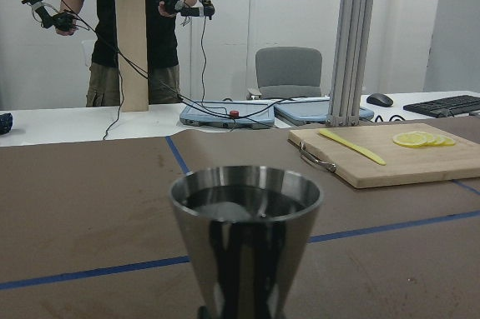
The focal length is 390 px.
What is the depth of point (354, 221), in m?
0.482
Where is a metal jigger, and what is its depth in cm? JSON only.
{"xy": [261, 241], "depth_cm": 18.4}
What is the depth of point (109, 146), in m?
0.725
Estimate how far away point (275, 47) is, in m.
2.465
